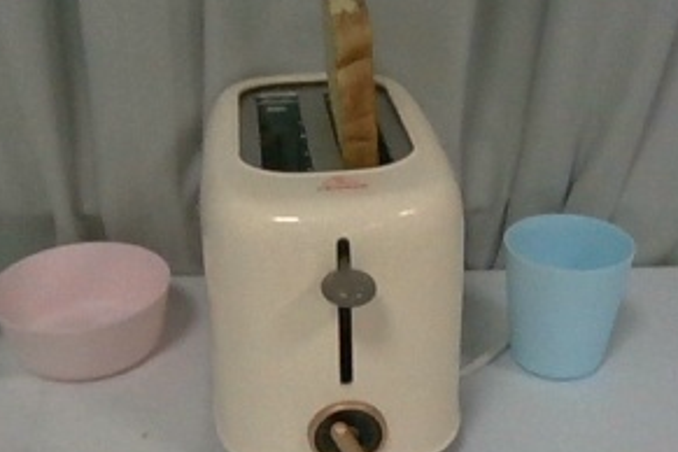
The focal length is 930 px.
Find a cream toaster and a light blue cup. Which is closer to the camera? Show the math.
Cream toaster: at (332, 306), depth ~ 42.8 cm
Light blue cup: at (569, 297), depth ~ 53.5 cm
Depths: 42.8 < 53.5
Closer to the camera: cream toaster
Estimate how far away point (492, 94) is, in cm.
60.5
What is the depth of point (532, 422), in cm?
53.8
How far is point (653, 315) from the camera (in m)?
0.639
